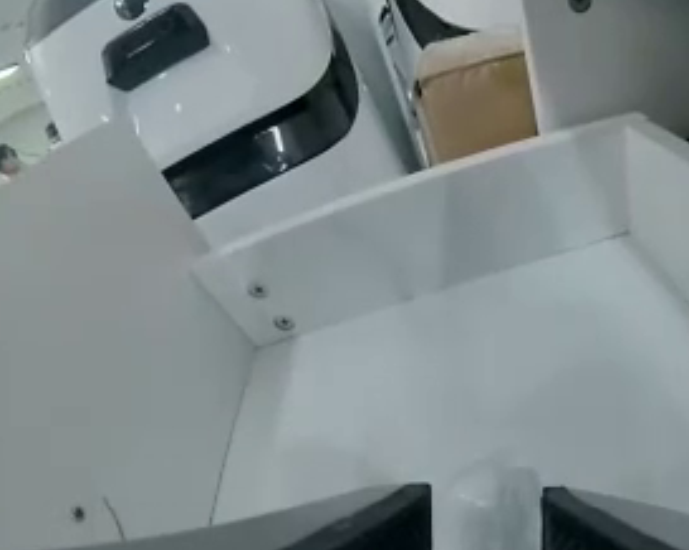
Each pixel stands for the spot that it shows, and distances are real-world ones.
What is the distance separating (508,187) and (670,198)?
0.303 feet

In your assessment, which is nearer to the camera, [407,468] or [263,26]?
[407,468]

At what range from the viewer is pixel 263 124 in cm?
64.1

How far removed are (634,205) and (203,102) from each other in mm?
636

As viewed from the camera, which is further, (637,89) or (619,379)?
(637,89)

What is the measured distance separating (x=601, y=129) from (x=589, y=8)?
0.072 meters

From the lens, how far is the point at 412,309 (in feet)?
0.836

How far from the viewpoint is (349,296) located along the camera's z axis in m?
0.267

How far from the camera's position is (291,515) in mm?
78

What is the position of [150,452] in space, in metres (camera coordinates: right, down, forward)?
(-0.109, 0.090, 0.198)

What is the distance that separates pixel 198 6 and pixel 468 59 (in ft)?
1.553

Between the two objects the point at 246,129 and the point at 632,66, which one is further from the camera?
the point at 246,129

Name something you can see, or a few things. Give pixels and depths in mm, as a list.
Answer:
- open drawer (445,329): 226 mm

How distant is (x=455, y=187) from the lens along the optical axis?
21.3 centimetres

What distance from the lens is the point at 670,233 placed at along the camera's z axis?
0.495 ft

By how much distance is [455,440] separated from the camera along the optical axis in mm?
169

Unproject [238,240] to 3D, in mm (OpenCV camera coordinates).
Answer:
(-70, -22, 263)

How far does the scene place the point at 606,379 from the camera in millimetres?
146
